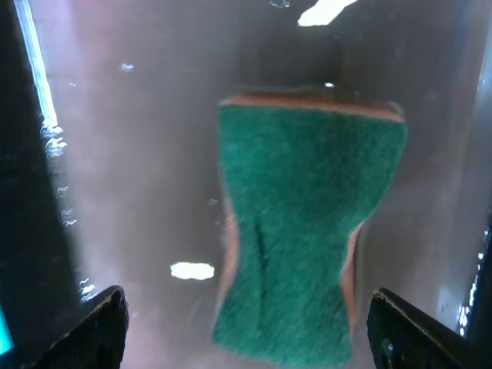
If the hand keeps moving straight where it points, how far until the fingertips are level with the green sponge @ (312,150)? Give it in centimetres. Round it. 2 centimetres ahead.
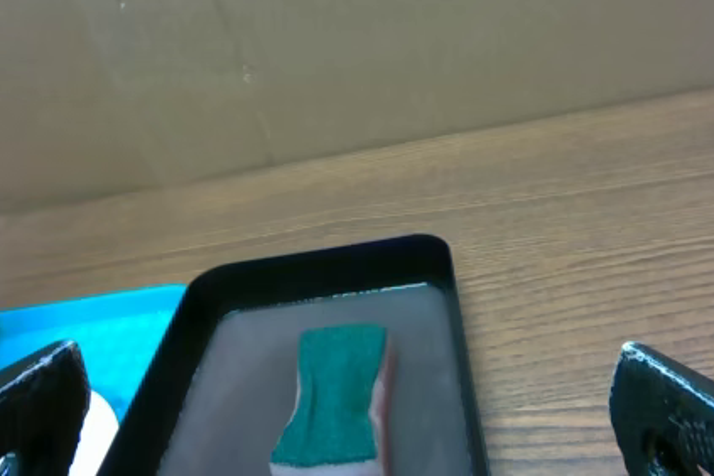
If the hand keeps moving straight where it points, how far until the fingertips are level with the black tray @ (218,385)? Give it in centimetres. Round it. 19 centimetres ahead.
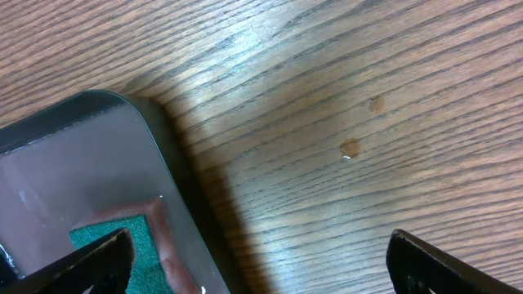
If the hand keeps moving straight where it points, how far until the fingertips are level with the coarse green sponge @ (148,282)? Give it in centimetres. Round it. 5 centimetres ahead.
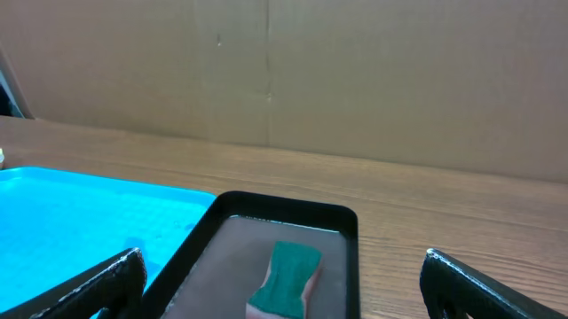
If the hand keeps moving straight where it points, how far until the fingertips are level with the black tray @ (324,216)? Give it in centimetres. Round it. 25 centimetres ahead.
